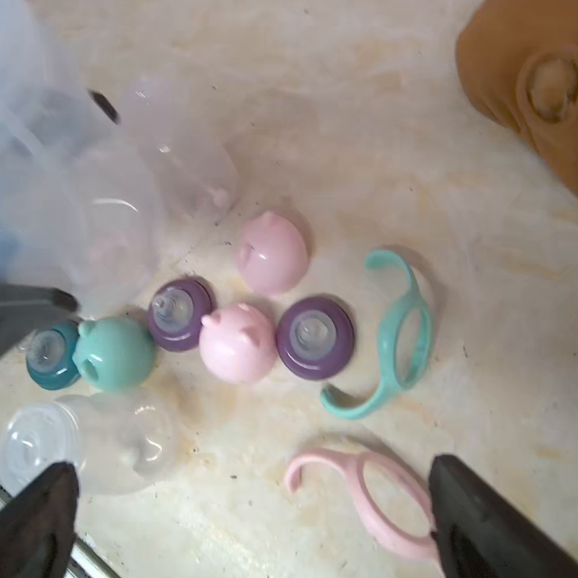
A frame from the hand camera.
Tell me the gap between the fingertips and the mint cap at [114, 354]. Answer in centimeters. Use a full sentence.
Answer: The distance separating the mint cap at [114, 354] from the fingertips is 28.1 cm.
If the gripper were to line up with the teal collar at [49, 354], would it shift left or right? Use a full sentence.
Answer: Aligning the TCP with the teal collar at [49, 354] requires a shift to the left.
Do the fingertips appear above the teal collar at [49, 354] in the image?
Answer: No.
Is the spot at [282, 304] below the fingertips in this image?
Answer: No.
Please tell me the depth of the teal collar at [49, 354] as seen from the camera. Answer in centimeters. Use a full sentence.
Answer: The z-distance from the camera to the teal collar at [49, 354] is 38.5 cm.
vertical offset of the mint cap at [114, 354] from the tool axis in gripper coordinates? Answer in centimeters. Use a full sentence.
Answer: In the gripper's own frame, the vertical correction needed to align with the mint cap at [114, 354] is 12.9 cm down.
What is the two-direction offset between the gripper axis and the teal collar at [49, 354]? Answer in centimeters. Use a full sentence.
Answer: The alignment correction needed for the teal collar at [49, 354] in the gripper frame is 20.3 cm to the left and 15.2 cm down.
